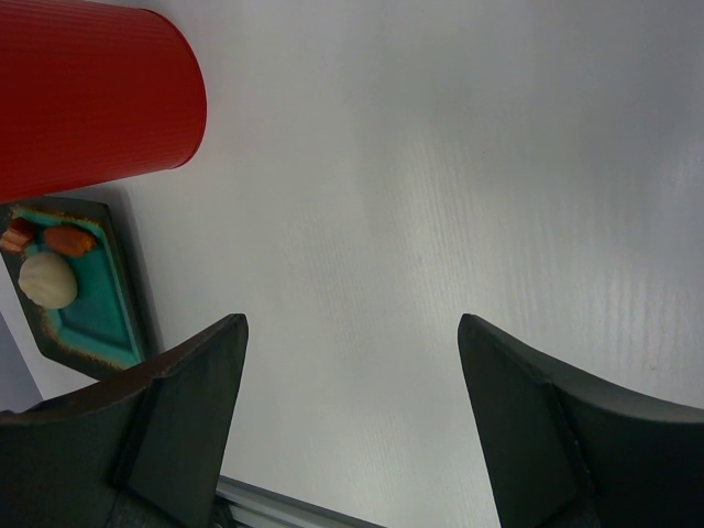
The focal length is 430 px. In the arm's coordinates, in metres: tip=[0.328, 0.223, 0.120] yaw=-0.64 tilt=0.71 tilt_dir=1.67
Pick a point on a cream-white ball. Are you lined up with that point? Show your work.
Cream-white ball: pixel (47, 279)
Where the gripper would land, going straight down: (452, 242)
Gap right in the image ≈ -0.382 m
Gap up in the image ≈ -0.083 m
Image right, in the arm's axes = (cos(yaw), sin(yaw)) = (cos(-0.64), sin(-0.64)) = (0.802, -0.597)
Image up, in the arm's axes = (-sin(yaw), cos(yaw)) = (0.597, 0.802)
Move = gap right × image right + gap up × image up = -0.382 × (0.802, -0.597) + (-0.083) × (0.597, 0.802) = (-0.356, 0.161) m
Target = tip + move = (0.328, 0.223) + (-0.356, 0.161) = (-0.028, 0.384) m
Distance to move = √((-0.356)² + 0.161²) = 0.391 m
Lined up (within 0.02 m)? 0.391 ≥ 0.02, so no
